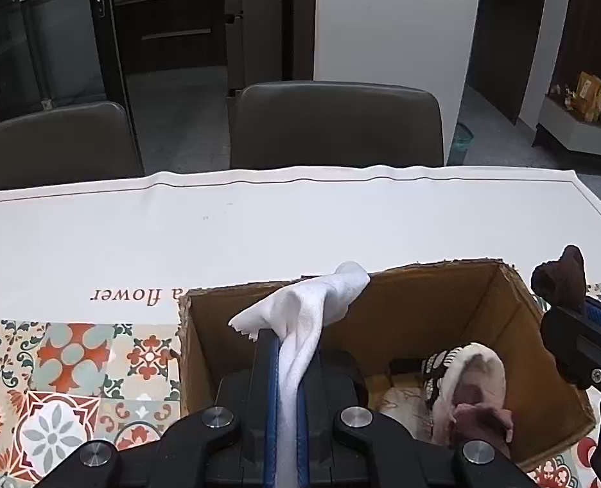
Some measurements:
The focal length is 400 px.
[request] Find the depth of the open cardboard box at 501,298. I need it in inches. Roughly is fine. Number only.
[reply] 11
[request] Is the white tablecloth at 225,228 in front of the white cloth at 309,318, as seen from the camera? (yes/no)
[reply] no
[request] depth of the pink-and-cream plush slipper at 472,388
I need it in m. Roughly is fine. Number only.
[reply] 0.27
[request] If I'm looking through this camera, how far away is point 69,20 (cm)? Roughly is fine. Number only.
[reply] 116
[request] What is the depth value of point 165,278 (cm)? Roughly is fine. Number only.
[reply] 46
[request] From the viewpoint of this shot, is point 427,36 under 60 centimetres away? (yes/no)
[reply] no
